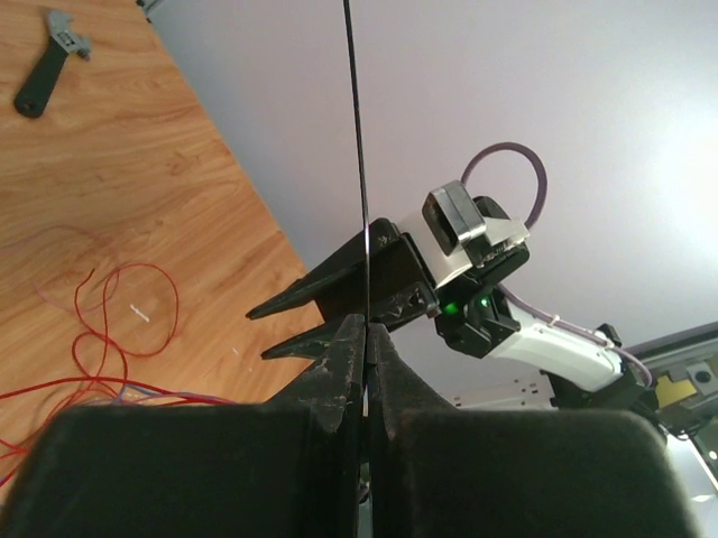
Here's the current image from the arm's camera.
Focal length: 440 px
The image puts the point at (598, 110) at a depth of twenty-seven inches.
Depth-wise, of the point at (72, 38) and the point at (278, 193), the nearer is the point at (72, 38).
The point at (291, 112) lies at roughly thirty-one inches from the camera.
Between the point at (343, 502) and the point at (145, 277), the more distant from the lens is the point at (145, 277).
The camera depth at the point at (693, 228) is twenty-nine inches.
